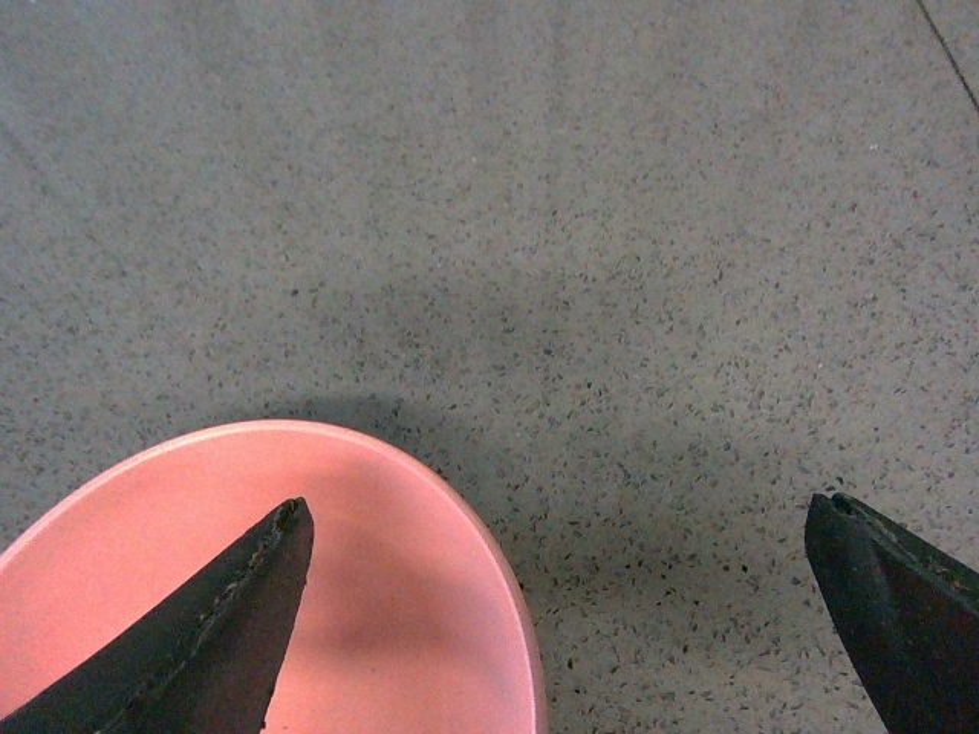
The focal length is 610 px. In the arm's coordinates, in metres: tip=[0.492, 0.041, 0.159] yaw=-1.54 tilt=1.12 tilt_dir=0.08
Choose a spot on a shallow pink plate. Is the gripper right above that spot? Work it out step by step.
Shallow pink plate: at (413, 638)
Going straight down, the gripper lands at: (543, 627)
Gap right in the picture ≈ -0.037 m
Gap up in the picture ≈ -0.004 m
Picture right, in the arm's axes = (cos(yaw), sin(yaw)) = (cos(-1.54), sin(-1.54)) = (0.031, -1.000)
Picture up, in the arm's axes = (-sin(yaw), cos(yaw)) = (1.000, 0.031)
Move = gap right × picture right + gap up × picture up = -0.037 × (0.031, -1.000) + (-0.004) × (1.000, 0.031) = (-0.005, 0.037) m
New position = tip + move = (0.492, 0.041) + (-0.005, 0.037) = (0.487, 0.078) m
Distance to move = √((-0.005)² + 0.037²) = 0.037 m
Lined up (within 0.02 m)? 0.037 ≥ 0.02, so no
